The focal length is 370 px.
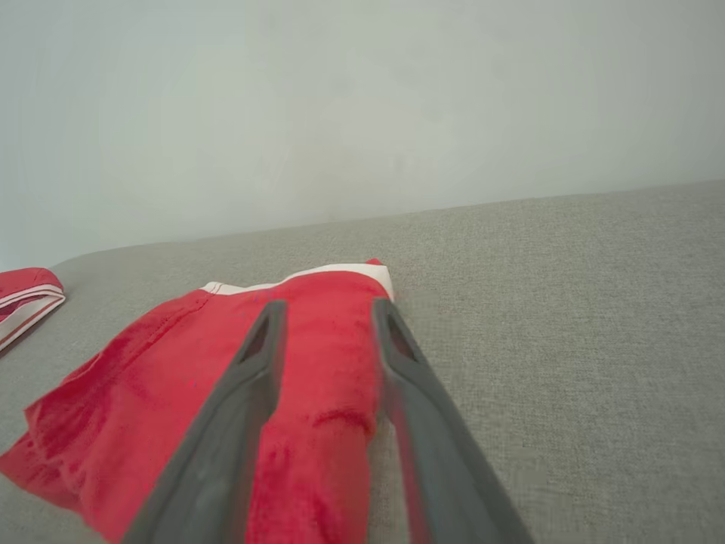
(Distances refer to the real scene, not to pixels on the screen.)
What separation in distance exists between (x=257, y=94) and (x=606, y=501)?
0.546 m

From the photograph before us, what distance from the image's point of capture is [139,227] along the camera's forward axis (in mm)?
699

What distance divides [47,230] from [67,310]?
552 mm

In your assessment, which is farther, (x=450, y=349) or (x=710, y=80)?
(x=710, y=80)

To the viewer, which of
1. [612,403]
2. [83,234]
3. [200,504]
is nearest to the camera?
[200,504]

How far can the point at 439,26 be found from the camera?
1.378ft

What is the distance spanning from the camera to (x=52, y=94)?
0.587 meters

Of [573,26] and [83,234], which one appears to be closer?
[573,26]

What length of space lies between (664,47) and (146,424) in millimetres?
544

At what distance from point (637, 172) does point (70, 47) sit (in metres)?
0.787

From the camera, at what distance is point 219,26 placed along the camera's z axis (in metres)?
0.472

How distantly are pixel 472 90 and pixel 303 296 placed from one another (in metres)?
0.359

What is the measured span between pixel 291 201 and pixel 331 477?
1.641 ft

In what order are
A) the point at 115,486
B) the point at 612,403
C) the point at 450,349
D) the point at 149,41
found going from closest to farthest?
the point at 115,486 < the point at 612,403 < the point at 450,349 < the point at 149,41

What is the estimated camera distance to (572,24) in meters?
0.391

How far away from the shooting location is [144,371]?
0.206 m

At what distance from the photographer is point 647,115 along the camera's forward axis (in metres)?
0.416

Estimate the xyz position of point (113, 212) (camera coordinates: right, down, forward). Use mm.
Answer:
(-479, -115, 694)

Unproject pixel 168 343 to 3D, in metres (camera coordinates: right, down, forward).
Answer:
(-0.124, 0.045, 0.227)

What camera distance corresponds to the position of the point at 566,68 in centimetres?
41.2

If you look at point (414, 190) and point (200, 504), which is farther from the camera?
point (414, 190)

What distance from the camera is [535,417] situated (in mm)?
169

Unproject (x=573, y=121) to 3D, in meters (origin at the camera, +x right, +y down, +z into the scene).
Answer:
(0.236, -0.169, 0.437)
